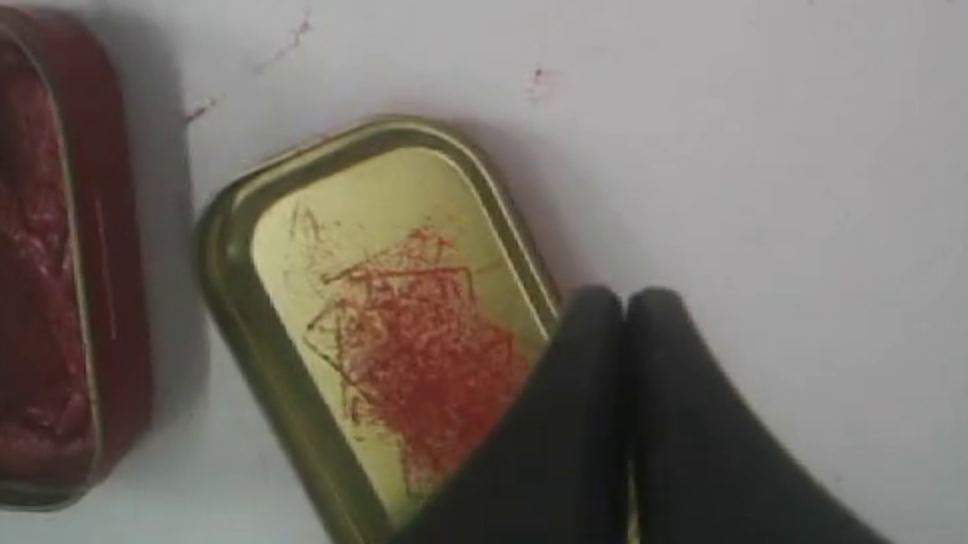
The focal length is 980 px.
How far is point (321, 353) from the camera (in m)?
0.252
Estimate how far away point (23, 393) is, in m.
0.264
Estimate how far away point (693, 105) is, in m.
0.226
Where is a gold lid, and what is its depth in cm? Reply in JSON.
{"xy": [353, 261], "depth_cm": 24.5}
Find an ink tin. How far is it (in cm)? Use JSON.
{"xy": [123, 301], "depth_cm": 25.3}
